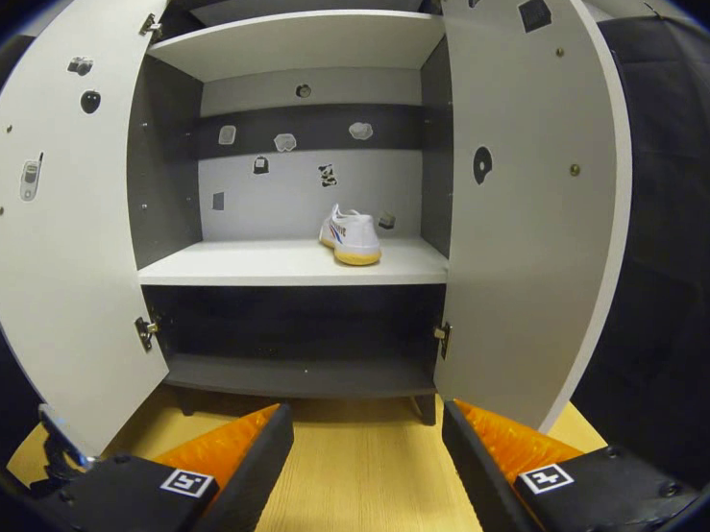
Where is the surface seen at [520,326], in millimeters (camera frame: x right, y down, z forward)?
(131, 54, 215)

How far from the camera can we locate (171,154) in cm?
48.1

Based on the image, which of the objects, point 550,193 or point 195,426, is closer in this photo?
point 550,193

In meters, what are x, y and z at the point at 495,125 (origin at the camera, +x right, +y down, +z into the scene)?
(0.126, -0.146, 0.230)

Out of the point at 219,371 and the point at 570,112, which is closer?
the point at 570,112

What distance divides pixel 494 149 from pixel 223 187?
58.1 centimetres

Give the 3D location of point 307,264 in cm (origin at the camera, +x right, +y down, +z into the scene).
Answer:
(-6.9, -0.2, 44.9)

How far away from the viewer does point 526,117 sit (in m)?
0.18

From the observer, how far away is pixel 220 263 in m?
0.46

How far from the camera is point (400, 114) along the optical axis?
0.58 meters

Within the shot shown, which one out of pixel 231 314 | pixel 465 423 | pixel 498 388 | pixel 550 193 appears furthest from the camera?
pixel 231 314

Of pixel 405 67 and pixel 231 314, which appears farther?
pixel 231 314

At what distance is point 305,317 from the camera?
2.281ft

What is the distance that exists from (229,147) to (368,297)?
0.51 m

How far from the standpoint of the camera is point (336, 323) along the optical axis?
0.67 m

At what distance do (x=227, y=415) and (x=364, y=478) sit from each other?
11.79 inches

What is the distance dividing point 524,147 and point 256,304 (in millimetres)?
677

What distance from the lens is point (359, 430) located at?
481mm

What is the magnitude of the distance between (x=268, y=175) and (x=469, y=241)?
480 mm

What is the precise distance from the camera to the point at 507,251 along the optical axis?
23.5 centimetres

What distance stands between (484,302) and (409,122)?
49.3 cm

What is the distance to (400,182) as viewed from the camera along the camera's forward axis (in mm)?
630

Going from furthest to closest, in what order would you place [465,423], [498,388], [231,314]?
[231,314] → [498,388] → [465,423]
